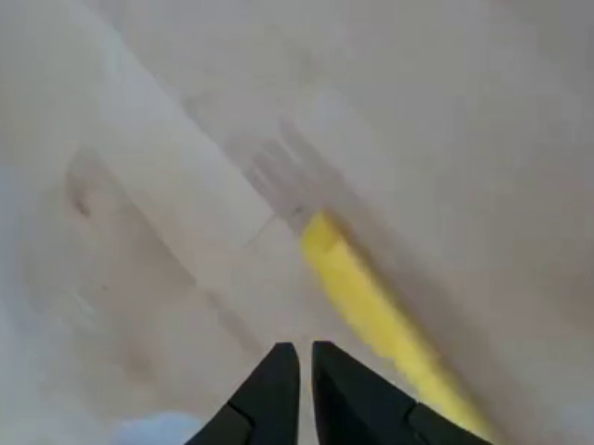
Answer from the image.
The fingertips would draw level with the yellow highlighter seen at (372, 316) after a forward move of 5cm.
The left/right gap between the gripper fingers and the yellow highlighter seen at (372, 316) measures 3cm to the right.
